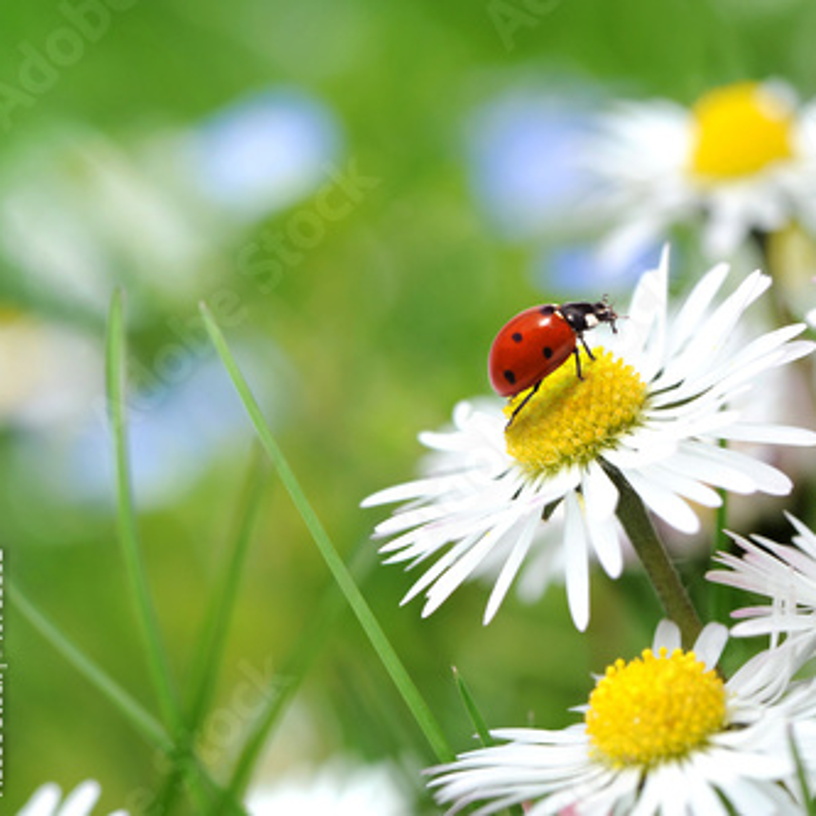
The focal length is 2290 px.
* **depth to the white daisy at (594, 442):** 118 millimetres
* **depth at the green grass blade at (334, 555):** 114 millimetres
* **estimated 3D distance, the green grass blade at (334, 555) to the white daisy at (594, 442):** 15 millimetres
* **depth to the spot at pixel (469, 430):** 125 millimetres
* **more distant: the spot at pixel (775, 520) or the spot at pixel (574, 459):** the spot at pixel (775, 520)
